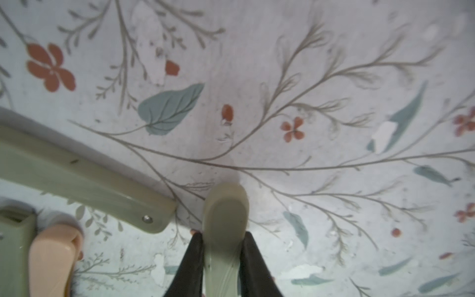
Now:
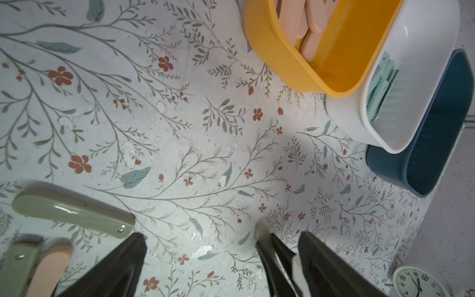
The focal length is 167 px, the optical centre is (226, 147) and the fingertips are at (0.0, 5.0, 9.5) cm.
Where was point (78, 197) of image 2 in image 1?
[66, 145]
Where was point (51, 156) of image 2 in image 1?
out of view
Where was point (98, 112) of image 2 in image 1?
out of view
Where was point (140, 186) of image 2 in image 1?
[182, 133]
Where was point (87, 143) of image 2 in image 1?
[50, 9]
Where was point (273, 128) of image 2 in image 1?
out of view
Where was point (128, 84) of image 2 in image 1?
out of view
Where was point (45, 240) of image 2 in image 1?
[39, 213]
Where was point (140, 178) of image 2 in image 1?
[180, 111]
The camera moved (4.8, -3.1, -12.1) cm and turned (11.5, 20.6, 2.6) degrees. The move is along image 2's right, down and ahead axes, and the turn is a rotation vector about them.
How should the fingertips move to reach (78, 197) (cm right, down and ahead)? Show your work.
Match in image 1: (66, 145)
Lens distortion: small
Without the rotation = (66, 145) rotated by (-11.5, -20.6, -2.6) degrees = (-132, 204)
Disparity in x = -132 − 78 = -210 px
Pixels from centre = -132 − 226 = -358 px
Depth = (focal length × move right − pixels from centre × move ahead) ÷ disparity = (167 × 4.8 − (-358) × (-12.1)) ÷ (-210) = (801.6 − 4331.8) ÷ (-210) = -3530.2 ÷ (-210) = 16.8 cm
Right of the camera ≈ -14.9 cm
Down from the camera ≈ 4.7 cm
From the fingertips = (right, down, depth) − fingertips = (-14.9, 4.7, 16.8) − (0.0, 5.0, 9.5) = (-14.9, -0.3, 7.3) cm
Would closing now pinch that exact spot? no
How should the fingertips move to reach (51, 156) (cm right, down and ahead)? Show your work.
Match in image 1: out of view, so can't triangulate
Depth by eye ≈ 15.5 cm
Right of the camera = (x − centre x) × depth ÷ focal length = (51 − 226) × 15.5 ÷ 167 = -16.2 cm
Down from the camera = (y − centre y) × depth ÷ focal length = (156 − 147) × 15.5 ÷ 167 = 0.8 cm
From the fingertips = (right, down, depth) − fingertips = (-16.2, 0.8, 15.5) − (0.0, 5.0, 9.5) = (-16.2, -4.2, 6.0) cm
Would closing now pinch that exact spot? no
